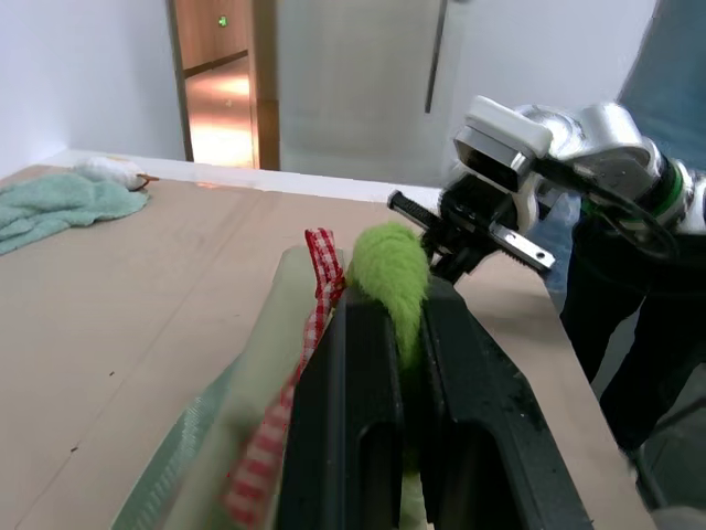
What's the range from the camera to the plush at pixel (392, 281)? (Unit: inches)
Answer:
Approx. 3.0 in
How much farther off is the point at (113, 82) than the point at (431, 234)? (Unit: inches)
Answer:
Approx. 23.0 in
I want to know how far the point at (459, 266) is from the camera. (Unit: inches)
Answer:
Approx. 10.9 in
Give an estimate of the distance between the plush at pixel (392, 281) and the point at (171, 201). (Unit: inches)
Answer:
Approx. 24.3 in
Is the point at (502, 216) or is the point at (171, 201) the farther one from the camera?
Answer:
The point at (171, 201)
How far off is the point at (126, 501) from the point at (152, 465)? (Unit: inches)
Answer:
Approx. 1.0 in
